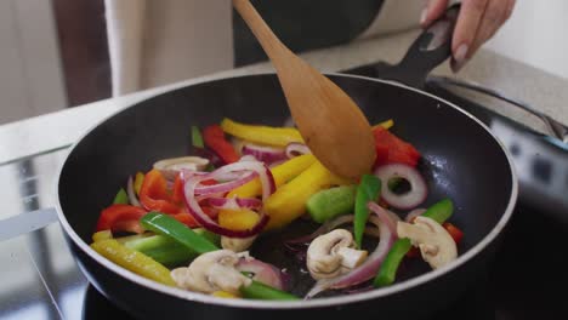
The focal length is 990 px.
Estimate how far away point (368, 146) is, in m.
0.694
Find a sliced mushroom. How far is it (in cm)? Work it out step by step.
Position in the image: (211, 273)
Opposite edges: (171, 276), (248, 278)
Apparent span = sqrt((248 - 171)^2 + (278 - 276)^2) = 77 px
Real span ≈ 4.4 cm
Depth = focal length * real span / apparent span = 990 * 4.4 / 77 = 56.6 cm
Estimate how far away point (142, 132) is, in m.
0.753
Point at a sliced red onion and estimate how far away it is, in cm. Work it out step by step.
Position in the image: (370, 260)
Opposite edges: (308, 298), (395, 222)
Apparent span = sqrt((395 - 308)^2 + (298 - 222)^2) = 116 px
Real span ≈ 7.2 cm
Depth = focal length * real span / apparent span = 990 * 7.2 / 116 = 61.4 cm
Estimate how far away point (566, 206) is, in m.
0.673
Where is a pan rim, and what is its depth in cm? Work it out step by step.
Position in the image: (318, 301)
Opposite edges: (67, 235), (511, 213)
Apparent span = sqrt((511 - 67)^2 + (235 - 213)^2) = 445 px
Real span ≈ 24.2 cm
Depth = focal length * real span / apparent span = 990 * 24.2 / 445 = 53.8 cm
